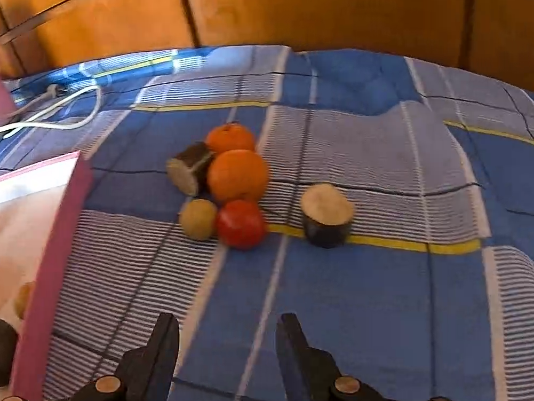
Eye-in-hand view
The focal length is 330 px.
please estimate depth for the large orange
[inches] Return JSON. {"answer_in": 8.3}
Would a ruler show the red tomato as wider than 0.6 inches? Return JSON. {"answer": true}
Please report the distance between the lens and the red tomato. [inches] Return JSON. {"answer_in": 7.7}
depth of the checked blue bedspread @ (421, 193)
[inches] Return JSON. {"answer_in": 8.2}
